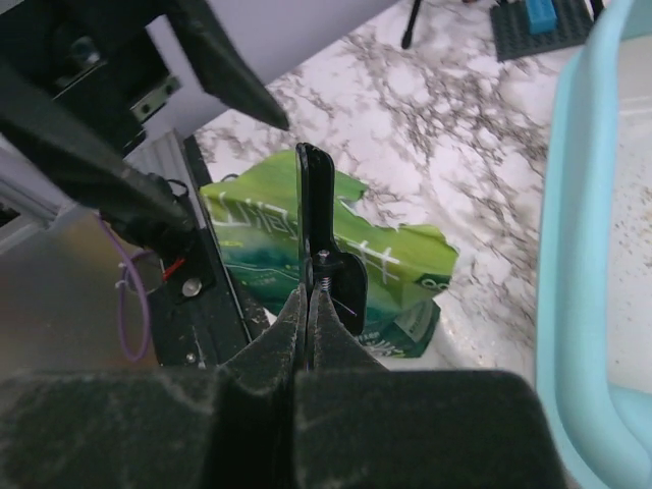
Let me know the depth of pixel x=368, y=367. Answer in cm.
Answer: 8 centimeters
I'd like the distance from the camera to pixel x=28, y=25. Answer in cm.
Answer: 19 centimeters
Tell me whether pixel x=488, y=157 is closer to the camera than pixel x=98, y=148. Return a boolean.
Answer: false
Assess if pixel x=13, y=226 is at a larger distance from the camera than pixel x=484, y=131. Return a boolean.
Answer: true
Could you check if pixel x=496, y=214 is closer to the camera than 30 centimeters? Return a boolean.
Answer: false
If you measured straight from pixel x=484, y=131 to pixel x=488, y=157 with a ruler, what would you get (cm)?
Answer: 5 centimeters
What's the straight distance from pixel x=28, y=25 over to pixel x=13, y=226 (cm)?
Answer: 80 centimeters
